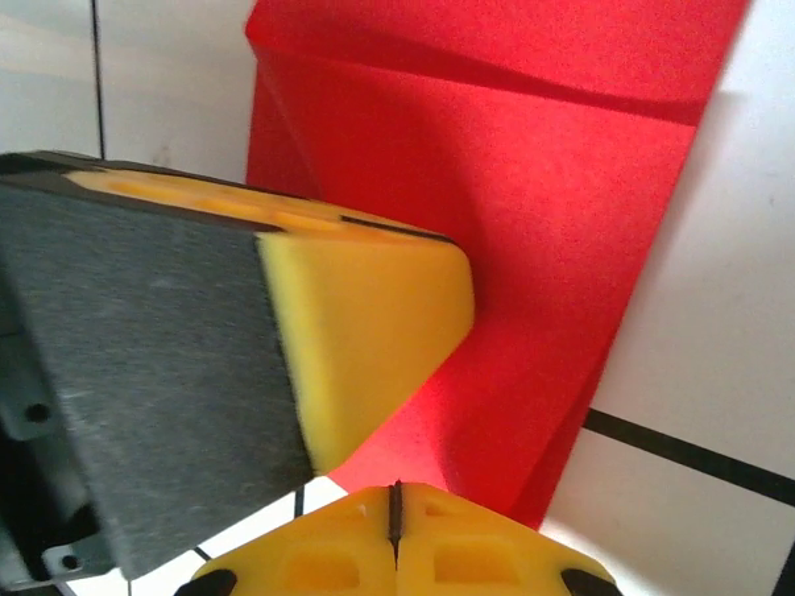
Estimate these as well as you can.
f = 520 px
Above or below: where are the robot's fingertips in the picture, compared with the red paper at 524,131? below
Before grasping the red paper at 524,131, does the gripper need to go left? no
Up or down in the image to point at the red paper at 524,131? up
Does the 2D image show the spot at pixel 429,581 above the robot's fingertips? no
